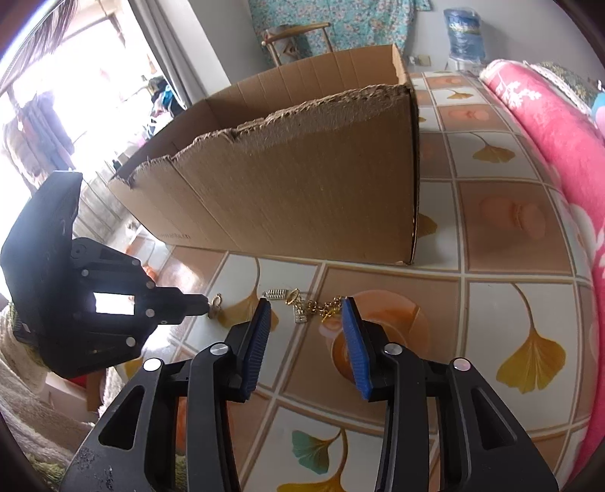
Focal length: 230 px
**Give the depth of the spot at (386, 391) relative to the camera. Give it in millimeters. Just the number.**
61

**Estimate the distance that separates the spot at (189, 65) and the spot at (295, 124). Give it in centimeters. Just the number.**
182.0

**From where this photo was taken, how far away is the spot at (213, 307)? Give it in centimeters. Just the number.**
17.3

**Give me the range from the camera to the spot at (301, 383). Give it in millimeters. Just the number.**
119

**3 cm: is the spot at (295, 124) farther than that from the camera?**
yes

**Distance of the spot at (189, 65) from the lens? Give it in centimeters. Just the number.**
109.4

